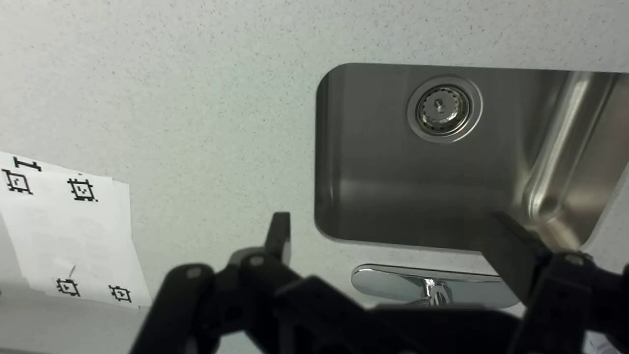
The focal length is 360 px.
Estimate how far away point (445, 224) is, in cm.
61.2
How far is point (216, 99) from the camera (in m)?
0.449
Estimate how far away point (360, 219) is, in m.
0.622
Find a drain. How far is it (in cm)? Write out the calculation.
Location: (444, 109)
Edge pixels: (407, 109), (481, 109)
Apparent size = 481 - 407 = 74 px
Physical size ≈ 11.7 cm
Distance from the camera = focal length * physical size / apparent size = 360 * 11.7 / 74 = 56.9 cm
